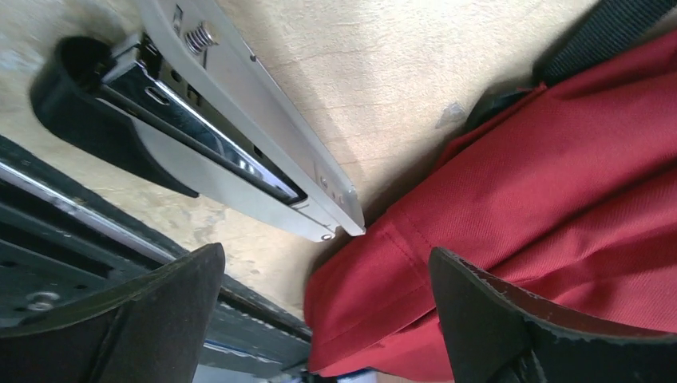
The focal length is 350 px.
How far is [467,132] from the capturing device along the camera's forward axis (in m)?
0.193

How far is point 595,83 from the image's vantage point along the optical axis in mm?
161

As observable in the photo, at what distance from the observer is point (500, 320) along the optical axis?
7.9 cm

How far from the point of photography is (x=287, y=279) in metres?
0.299

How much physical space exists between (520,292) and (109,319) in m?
0.099

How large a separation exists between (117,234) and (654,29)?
0.979 ft

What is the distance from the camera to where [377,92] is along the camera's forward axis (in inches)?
6.18

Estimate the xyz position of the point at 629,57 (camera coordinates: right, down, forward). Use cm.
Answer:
(13.4, -6.3, 15.9)

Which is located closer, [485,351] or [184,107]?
[485,351]

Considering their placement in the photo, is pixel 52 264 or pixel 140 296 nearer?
pixel 140 296

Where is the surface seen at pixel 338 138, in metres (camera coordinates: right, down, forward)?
(-0.002, -0.028, 0.175)

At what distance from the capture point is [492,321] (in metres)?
0.084

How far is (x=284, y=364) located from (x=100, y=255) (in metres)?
0.418

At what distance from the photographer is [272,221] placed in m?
0.176

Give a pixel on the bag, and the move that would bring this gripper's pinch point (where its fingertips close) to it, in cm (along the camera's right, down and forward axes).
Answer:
(559, 175), offset (11.3, -3.3, 1.9)

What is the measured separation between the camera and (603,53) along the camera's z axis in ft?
0.529

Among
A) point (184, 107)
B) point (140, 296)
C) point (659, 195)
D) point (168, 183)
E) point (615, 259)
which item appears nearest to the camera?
point (140, 296)
